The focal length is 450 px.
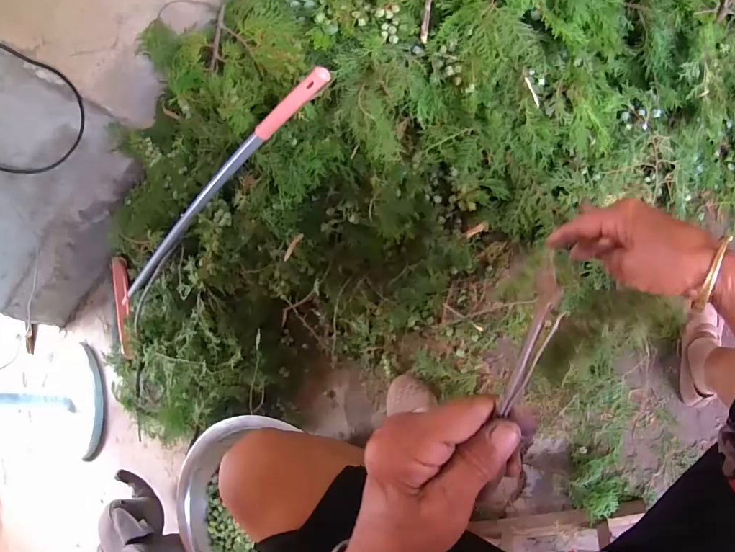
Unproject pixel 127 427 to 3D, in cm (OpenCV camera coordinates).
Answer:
(-71.1, 41.9, 109.9)

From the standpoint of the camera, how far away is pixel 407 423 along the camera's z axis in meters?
0.202

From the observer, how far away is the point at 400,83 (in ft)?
1.913

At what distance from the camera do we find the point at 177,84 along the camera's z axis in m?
0.678

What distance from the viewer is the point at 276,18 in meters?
0.624

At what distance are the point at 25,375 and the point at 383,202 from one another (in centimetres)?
183.6

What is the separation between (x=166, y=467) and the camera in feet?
3.275

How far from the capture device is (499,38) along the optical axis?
20.95 inches

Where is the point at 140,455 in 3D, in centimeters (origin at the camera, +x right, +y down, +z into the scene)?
(-64.6, 48.0, 104.8)

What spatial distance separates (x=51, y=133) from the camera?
80.5 cm

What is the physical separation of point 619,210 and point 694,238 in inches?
2.54

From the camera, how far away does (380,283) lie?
814 millimetres

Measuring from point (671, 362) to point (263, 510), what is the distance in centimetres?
64.6

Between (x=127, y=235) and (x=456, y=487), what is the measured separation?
0.950m

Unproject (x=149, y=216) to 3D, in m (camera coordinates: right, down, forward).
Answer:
(-0.480, -0.137, 0.888)

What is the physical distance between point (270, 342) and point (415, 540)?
0.743m

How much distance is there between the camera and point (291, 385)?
0.886 meters

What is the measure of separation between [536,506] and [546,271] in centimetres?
41.0
